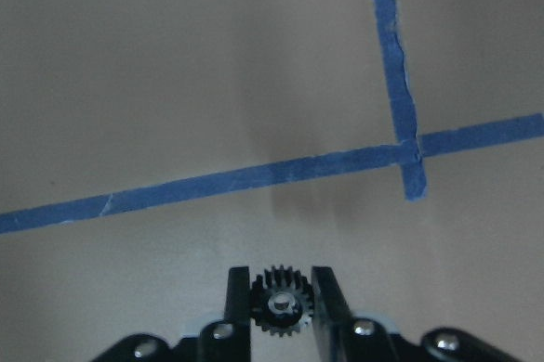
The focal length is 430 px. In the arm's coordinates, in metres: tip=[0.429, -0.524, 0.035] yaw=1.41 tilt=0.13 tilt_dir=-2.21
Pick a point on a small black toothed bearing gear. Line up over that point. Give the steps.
Small black toothed bearing gear: at (281, 307)
Spot straight below the gripper: (280, 294)
Error right in the picture ≈ 0.001 m
Error up in the picture ≈ 0.005 m, ignoring height (the point only appears below the landing spot because of the viewpoint)
Picture right, in the arm's axes = (cos(yaw), sin(yaw)) = (cos(1.41), sin(1.41)) = (0.160, 0.987)
Picture up, in the arm's axes = (-sin(yaw), cos(yaw)) = (-0.987, 0.160)
Move = error right · picture right + error up · picture up = 0.001 · (0.160, 0.987) + 0.005 · (-0.987, 0.160) = (-0.005, 0.002) m
Goal = tip + move = (0.429, -0.524) + (-0.005, 0.002) = (0.424, -0.522) m
Length of the move = √((-0.005)² + 0.002²) = 0.005 m
Lined up already (within 0.02 m)? 0.005 < 0.02, so yes
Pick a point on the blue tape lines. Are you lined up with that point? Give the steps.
Blue tape lines: at (408, 160)
Spot straight below the gripper: (280, 294)
Error right in the picture ≈ 0.054 m
Error up in the picture ≈ 0.046 m
Picture right, in the arm's axes = (cos(yaw), sin(yaw)) = (cos(1.41), sin(1.41)) = (0.160, 0.987)
Picture up, in the arm's axes = (-sin(yaw), cos(yaw)) = (-0.987, 0.160)
Move = error right · picture right + error up · picture up = 0.054 · (0.160, 0.987) + 0.046 · (-0.987, 0.160) = (-0.037, 0.061) m
Goal = tip + move = (0.429, -0.524) + (-0.037, 0.061) = (0.392, -0.463) m
Length of the move = √((-0.037)² + 0.061²) = 0.071 m
Lined up (within 0.02 m)? 0.071 ≥ 0.02, so no
